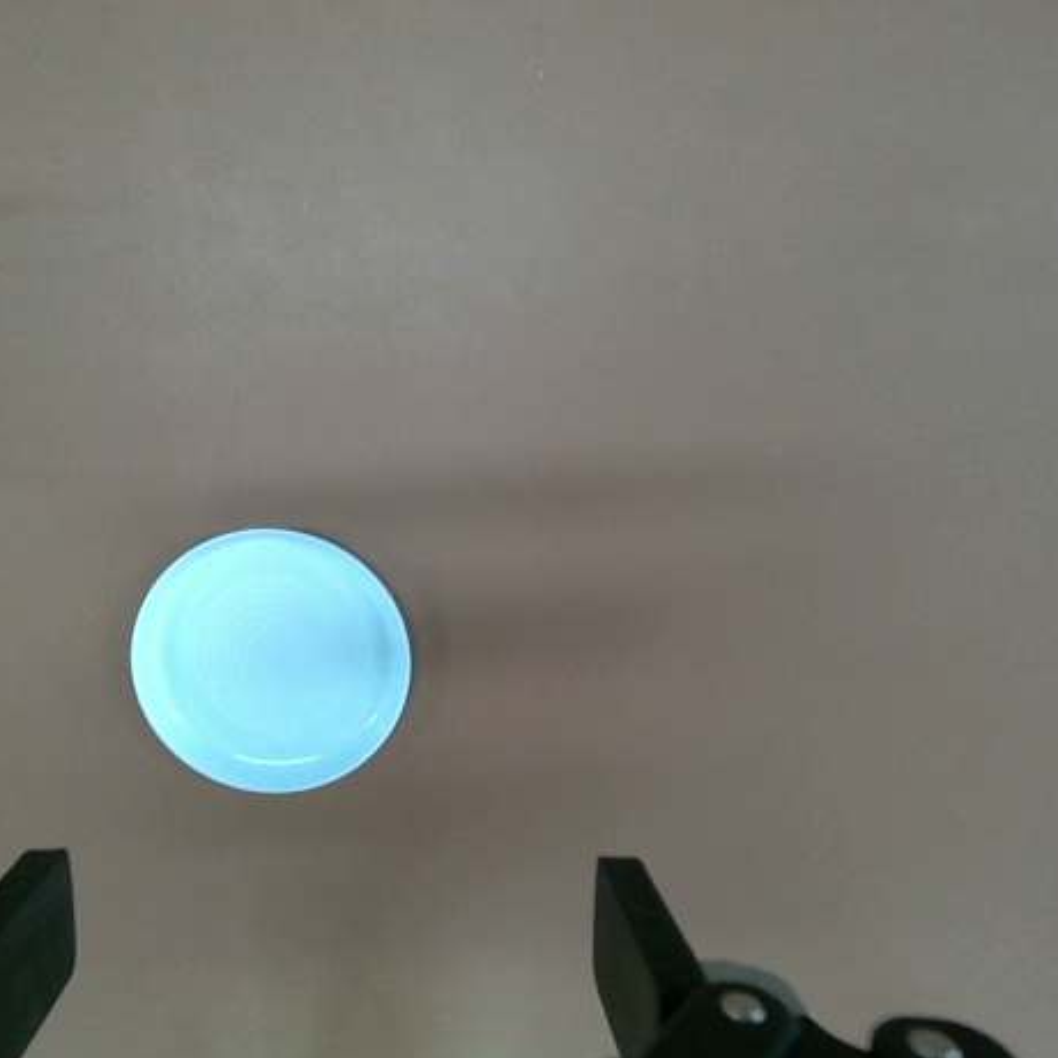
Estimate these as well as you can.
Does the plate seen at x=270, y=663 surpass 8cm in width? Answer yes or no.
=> yes
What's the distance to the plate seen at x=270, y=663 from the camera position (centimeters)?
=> 60.7
